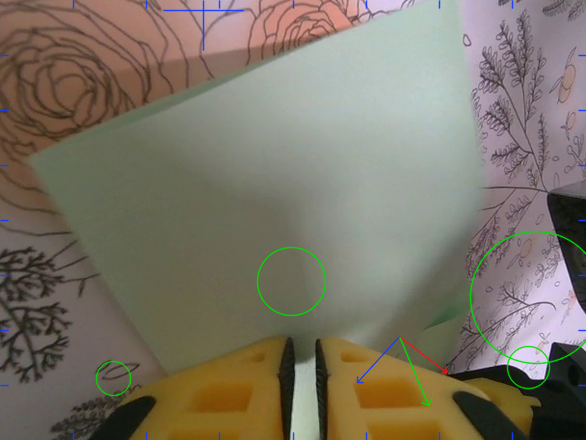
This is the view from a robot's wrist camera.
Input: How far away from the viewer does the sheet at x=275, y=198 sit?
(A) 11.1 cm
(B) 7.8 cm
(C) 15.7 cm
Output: (B) 7.8 cm
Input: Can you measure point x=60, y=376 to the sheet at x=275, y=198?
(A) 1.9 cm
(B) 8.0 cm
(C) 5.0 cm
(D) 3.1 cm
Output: (C) 5.0 cm
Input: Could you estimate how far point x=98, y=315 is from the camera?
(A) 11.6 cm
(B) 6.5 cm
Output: (B) 6.5 cm
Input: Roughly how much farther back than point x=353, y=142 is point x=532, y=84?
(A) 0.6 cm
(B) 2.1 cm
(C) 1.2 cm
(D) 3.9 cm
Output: (D) 3.9 cm
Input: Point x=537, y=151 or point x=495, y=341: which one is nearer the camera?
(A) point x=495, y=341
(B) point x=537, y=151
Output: (B) point x=537, y=151
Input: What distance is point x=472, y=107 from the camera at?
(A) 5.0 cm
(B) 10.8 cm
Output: (B) 10.8 cm
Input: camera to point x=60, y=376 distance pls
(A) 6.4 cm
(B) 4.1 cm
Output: (A) 6.4 cm
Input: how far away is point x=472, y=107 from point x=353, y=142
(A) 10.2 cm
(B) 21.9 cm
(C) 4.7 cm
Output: (C) 4.7 cm
